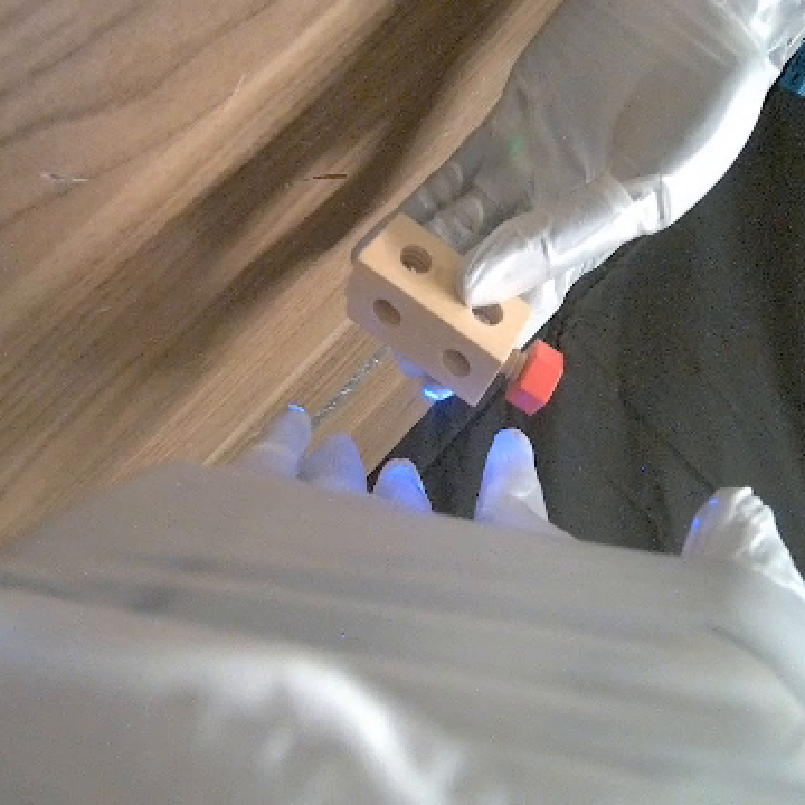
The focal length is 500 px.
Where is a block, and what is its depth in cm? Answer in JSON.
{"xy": [434, 302], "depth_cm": 19.7}
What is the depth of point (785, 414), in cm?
70.3
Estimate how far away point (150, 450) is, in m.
0.277
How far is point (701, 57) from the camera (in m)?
0.184
